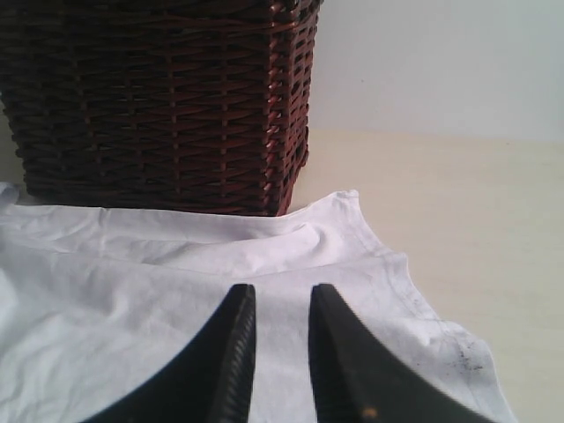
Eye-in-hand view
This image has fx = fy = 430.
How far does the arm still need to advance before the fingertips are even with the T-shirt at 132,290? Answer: About 0.199 metres
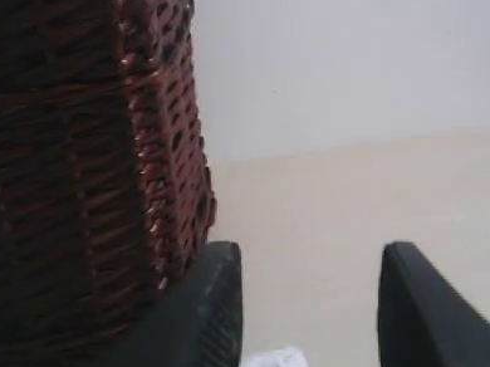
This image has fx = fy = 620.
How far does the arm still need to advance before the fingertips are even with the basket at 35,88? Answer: About 0.222 metres
